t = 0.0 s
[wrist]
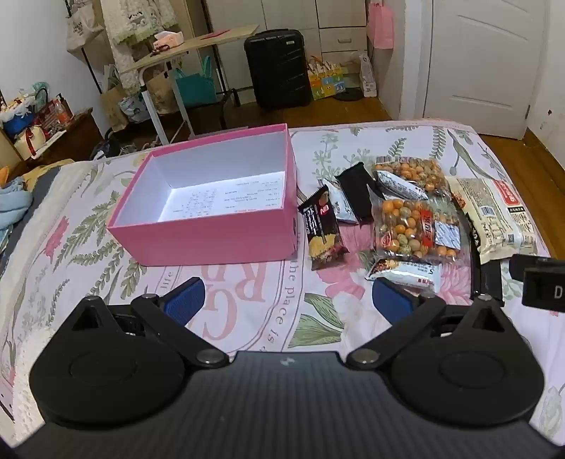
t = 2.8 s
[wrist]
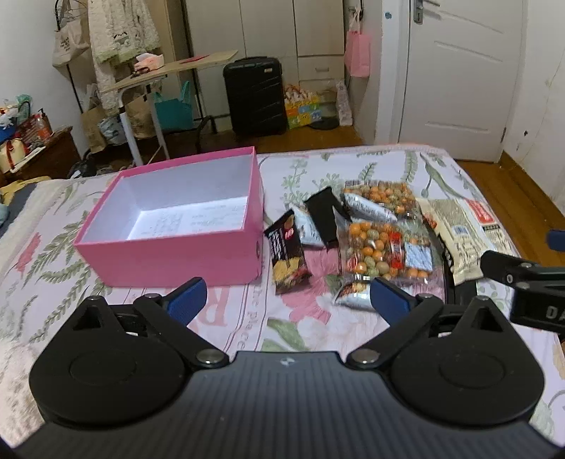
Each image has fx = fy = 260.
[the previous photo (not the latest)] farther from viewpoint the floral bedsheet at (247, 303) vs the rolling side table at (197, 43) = the rolling side table
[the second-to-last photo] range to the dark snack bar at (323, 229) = 14.9 inches
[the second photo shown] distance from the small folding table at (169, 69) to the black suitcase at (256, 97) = 28.9 inches
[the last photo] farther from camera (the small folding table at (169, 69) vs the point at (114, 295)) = the small folding table at (169, 69)
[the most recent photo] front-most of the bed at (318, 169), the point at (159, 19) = the bed at (318, 169)
